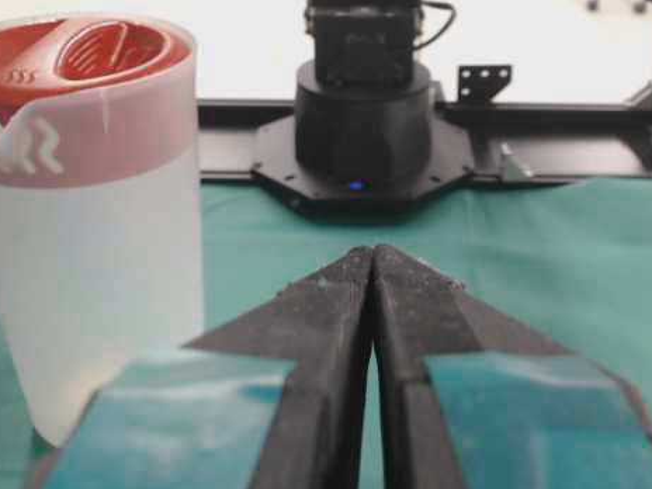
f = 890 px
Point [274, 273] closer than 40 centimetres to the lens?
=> no
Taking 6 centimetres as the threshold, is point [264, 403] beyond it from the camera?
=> yes
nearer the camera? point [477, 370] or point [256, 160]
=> point [477, 370]
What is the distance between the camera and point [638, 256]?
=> 70.1 centimetres
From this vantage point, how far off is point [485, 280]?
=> 67.3 centimetres
